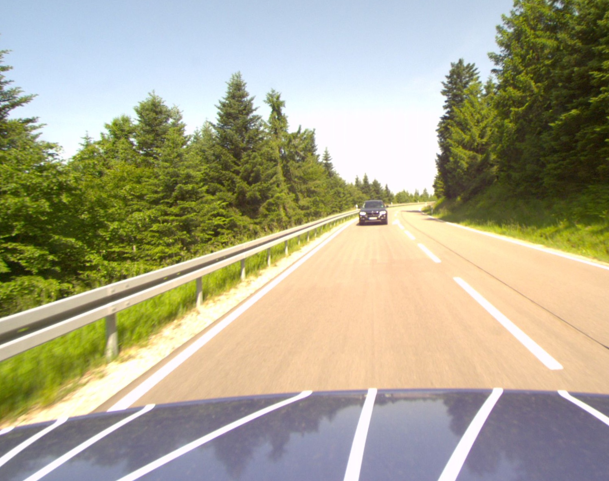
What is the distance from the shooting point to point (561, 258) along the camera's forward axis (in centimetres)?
943

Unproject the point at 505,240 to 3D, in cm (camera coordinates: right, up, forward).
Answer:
(818, -5, 1393)

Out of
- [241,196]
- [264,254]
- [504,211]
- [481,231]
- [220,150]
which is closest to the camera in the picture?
[264,254]

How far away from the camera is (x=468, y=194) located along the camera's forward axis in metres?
32.6

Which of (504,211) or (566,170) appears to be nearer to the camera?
(566,170)

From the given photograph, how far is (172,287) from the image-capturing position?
5.63 meters

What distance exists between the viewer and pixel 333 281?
8.07m

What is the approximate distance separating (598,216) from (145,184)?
2072 centimetres

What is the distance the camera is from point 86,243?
14860 mm

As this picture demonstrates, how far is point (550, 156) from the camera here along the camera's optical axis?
17184 mm

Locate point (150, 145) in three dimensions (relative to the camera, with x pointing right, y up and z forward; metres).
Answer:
(-9.29, 5.98, 24.76)

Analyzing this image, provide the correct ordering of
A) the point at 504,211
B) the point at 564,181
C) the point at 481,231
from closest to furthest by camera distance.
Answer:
the point at 564,181
the point at 481,231
the point at 504,211

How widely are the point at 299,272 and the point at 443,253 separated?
14.9ft

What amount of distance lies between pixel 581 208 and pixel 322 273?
12016mm

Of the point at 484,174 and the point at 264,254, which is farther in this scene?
the point at 484,174

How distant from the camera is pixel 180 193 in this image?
1934cm

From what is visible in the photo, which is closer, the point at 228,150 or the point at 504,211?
the point at 504,211

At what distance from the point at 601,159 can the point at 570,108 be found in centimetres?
283

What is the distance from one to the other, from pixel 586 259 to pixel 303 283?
25.1 feet

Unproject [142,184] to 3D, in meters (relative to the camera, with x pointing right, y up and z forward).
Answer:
(-8.11, 2.99, 20.89)

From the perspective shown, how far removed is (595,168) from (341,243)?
39.7 ft

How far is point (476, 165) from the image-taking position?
105 feet

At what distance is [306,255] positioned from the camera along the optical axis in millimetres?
12443
